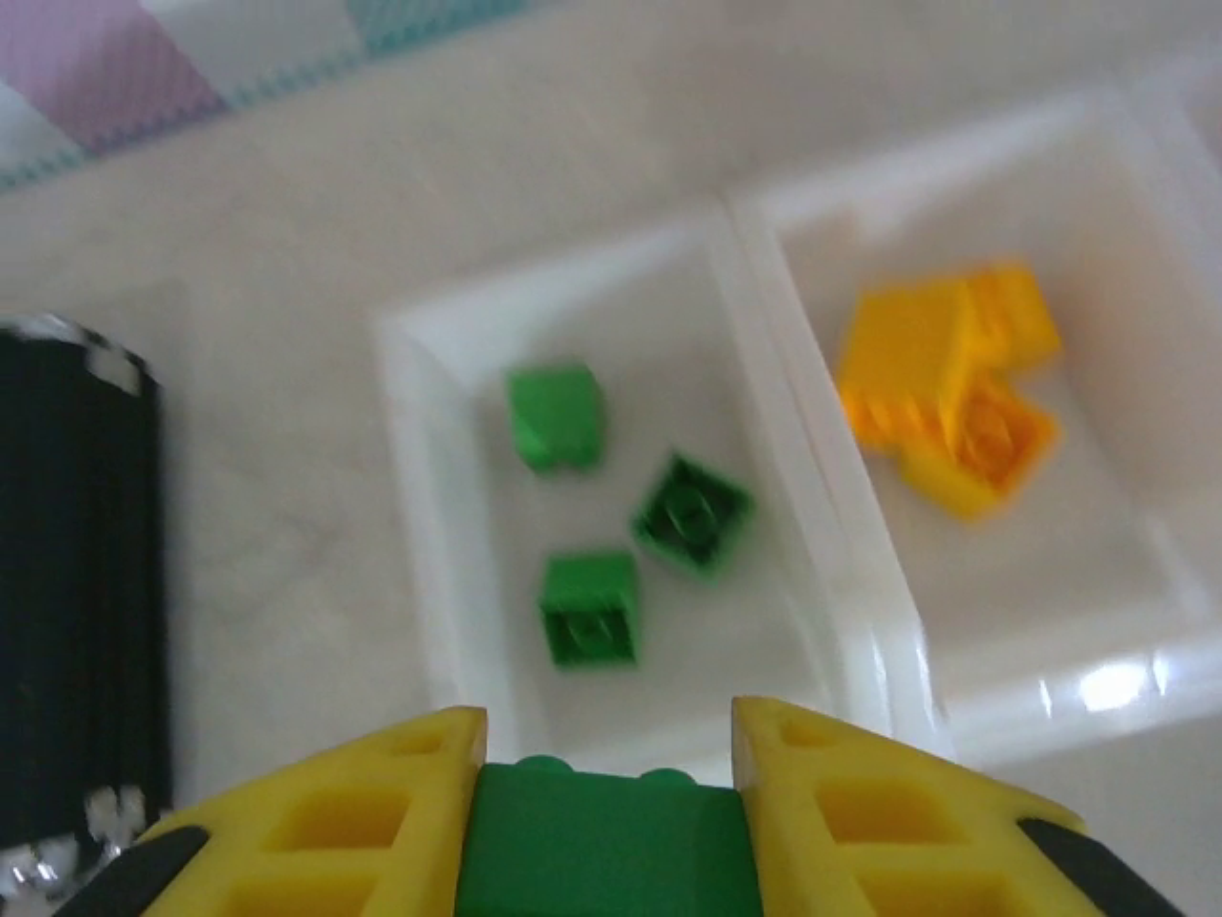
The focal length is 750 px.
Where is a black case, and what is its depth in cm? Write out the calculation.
Position in the image: (67, 572)
Edge pixels: (86, 329), (86, 870)
Span in pixels = 870 - 329 = 541 px
True span ~ 19.8 cm
Distance = focal length * true span / span in pixels = 750 * 19.8 / 541 = 27.4 cm
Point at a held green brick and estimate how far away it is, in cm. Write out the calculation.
Position in the image: (606, 849)
Edge pixels: (468, 836), (749, 836)
Span in pixels = 749 - 468 = 281 px
True span ~ 2.8 cm
Distance = focal length * true span / span in pixels = 750 * 2.8 / 281 = 7.5 cm
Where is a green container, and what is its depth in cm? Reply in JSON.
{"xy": [512, 554], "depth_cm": 29.6}
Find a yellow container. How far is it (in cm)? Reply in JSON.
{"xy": [1070, 572], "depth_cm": 25.7}
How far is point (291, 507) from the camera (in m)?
0.322
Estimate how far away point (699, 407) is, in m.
0.297
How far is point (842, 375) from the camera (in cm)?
22.7
